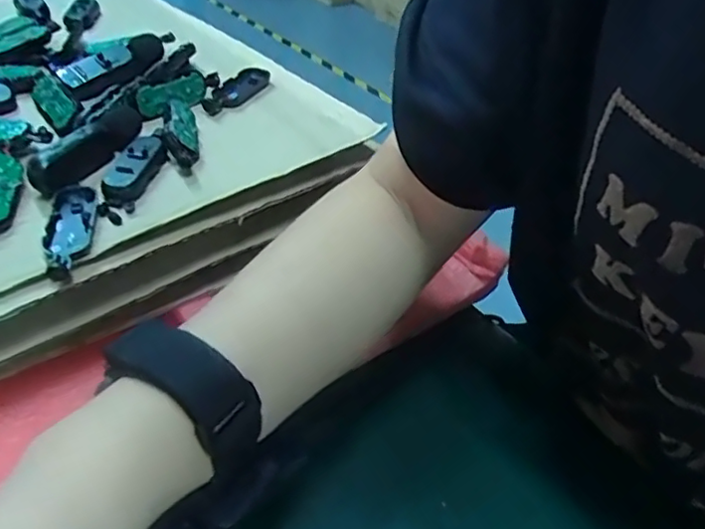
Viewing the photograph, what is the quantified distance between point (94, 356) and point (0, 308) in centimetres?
5.7

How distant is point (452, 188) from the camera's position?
0.27m

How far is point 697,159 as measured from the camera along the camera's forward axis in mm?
182

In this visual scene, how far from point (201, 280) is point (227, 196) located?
1.78 inches

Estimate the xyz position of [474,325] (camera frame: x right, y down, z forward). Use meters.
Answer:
(0.072, 0.036, 0.364)

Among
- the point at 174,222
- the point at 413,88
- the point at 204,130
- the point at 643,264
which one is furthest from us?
the point at 204,130

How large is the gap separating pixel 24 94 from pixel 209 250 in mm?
153

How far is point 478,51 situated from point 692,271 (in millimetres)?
113

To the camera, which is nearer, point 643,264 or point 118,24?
point 643,264

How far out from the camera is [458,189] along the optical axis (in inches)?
10.58

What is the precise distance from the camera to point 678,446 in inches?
9.23

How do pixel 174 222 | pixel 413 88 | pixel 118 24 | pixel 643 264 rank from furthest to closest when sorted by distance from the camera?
1. pixel 118 24
2. pixel 174 222
3. pixel 413 88
4. pixel 643 264

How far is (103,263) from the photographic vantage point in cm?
26.9

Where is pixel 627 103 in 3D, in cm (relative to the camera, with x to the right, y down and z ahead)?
(8.6, -5.0, 19.4)

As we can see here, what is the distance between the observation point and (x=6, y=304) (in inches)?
9.62

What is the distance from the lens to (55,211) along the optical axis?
0.928 feet

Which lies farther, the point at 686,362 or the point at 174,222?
the point at 174,222

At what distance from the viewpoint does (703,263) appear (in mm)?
192

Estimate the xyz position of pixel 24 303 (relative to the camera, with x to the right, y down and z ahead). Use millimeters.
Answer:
(-131, 16, 247)

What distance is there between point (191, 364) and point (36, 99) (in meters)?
0.22

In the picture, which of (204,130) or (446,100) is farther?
(204,130)

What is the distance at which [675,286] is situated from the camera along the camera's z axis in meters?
0.20
